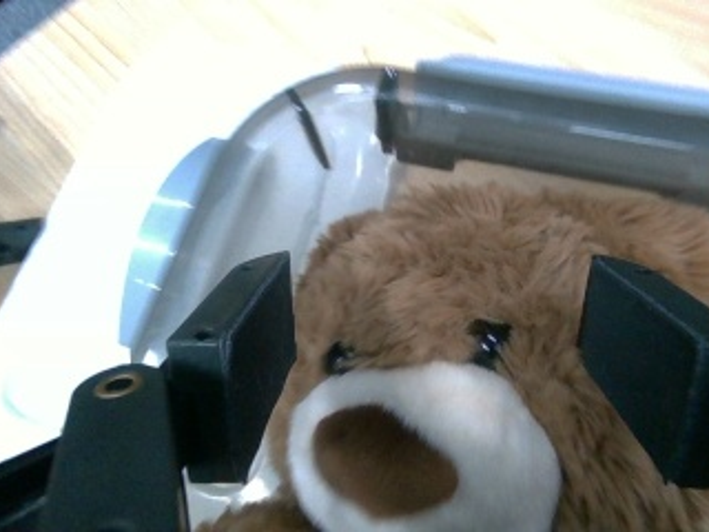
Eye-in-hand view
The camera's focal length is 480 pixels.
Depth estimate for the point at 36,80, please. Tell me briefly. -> Roughly 31.4 centimeters from the viewpoint.
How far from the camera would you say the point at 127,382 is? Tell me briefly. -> Around 6.9 centimeters.
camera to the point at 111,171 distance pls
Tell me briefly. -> Somewhere near 28.3 centimeters.
